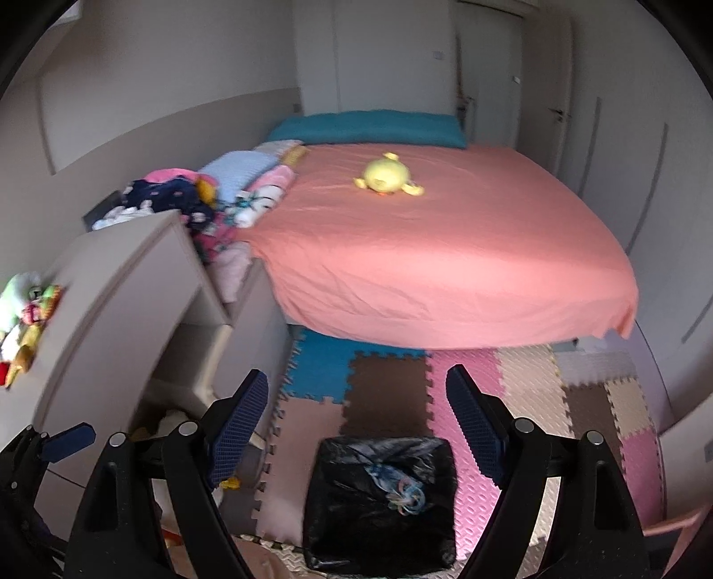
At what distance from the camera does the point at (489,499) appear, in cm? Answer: 59.3 cm
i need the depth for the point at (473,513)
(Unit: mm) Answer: 570 mm
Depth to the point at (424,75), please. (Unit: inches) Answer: 79.5 in
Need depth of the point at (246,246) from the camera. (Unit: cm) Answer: 78.2 cm
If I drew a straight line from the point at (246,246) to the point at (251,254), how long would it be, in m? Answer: 0.032 m
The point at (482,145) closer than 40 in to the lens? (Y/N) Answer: N
